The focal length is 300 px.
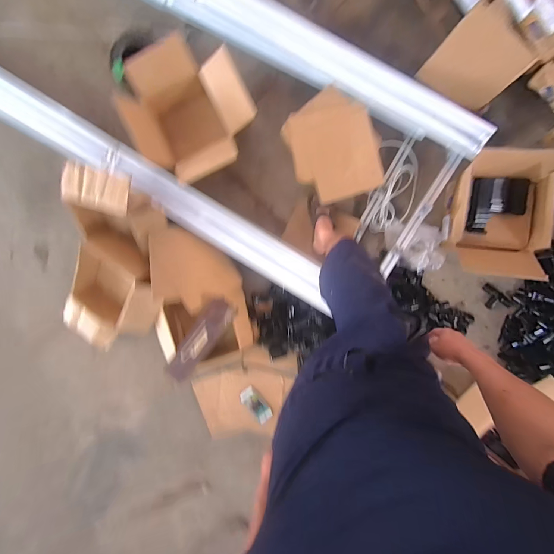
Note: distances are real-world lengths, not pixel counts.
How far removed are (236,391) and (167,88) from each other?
4.566 feet

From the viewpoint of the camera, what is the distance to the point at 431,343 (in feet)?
2.15

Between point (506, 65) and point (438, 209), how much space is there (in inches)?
21.06

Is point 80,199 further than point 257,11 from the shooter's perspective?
No

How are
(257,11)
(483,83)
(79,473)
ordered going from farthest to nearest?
1. (79,473)
2. (257,11)
3. (483,83)

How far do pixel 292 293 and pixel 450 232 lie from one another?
673mm

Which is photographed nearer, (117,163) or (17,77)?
(117,163)

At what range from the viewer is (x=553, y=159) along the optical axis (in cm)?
103.8

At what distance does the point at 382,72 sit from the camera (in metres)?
1.21

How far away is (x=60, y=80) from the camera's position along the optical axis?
4.533ft

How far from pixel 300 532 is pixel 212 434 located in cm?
138.4

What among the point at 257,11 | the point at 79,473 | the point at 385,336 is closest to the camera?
the point at 385,336

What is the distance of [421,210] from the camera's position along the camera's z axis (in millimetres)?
1129

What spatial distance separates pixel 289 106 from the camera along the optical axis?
4.364ft

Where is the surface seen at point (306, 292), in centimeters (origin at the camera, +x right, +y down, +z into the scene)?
(12.7, 6.6, 127.1)

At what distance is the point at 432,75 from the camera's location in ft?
3.94

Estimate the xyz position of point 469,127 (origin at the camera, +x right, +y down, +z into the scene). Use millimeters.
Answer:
(687, -532, 1059)

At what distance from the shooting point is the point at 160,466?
1.59 metres

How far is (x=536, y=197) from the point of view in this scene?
112.3cm

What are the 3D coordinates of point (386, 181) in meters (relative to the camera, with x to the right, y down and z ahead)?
(0.455, -0.397, 1.240)

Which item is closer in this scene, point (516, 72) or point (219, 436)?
point (516, 72)

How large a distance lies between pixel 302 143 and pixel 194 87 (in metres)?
0.55

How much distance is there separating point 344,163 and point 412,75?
45.0cm
